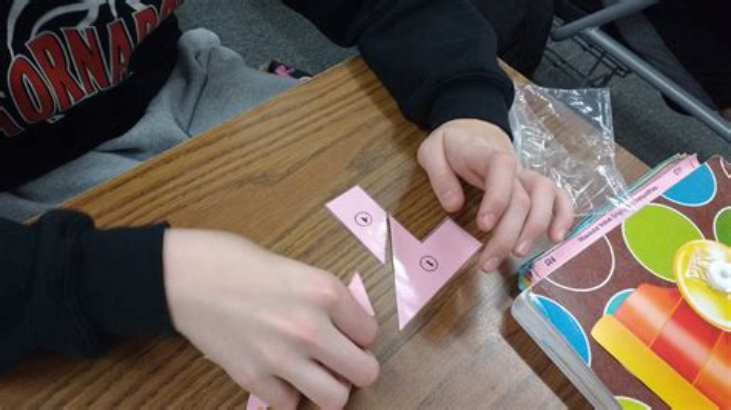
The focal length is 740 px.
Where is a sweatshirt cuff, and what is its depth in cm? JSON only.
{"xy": [124, 281], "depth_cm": 48.8}
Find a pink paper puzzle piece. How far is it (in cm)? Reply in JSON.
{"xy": [426, 264], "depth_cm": 57.9}
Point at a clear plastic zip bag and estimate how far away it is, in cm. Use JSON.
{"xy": [569, 144], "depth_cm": 68.6}
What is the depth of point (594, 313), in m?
0.559
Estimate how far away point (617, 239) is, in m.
0.598
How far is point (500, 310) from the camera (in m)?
0.566
